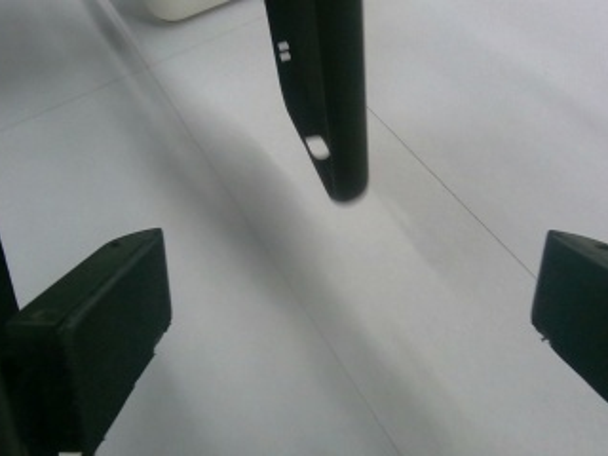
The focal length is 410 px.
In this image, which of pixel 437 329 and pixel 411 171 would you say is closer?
pixel 437 329

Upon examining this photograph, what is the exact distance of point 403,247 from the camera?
0.627 ft

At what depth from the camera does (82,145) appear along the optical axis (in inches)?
9.23

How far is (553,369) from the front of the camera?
6.35 inches

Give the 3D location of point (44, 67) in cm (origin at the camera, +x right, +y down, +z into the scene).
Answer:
(-16.7, -10.4, 26.8)

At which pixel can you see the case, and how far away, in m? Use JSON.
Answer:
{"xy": [329, 94], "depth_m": 0.098}

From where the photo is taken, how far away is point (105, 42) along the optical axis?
0.276m

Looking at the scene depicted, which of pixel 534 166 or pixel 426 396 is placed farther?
pixel 534 166

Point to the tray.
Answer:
(181, 6)

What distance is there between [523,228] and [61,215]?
228mm

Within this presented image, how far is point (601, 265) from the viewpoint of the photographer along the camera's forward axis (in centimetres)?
7.3

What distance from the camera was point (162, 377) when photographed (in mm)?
171

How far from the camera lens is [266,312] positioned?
18.1cm

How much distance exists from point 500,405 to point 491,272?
56 millimetres

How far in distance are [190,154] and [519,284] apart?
17.6 cm

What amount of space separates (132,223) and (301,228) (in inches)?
3.33

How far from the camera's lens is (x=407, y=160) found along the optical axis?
0.215 m

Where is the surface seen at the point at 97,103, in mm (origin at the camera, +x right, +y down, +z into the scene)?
(-124, -75, 250)

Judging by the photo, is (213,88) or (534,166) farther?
(213,88)
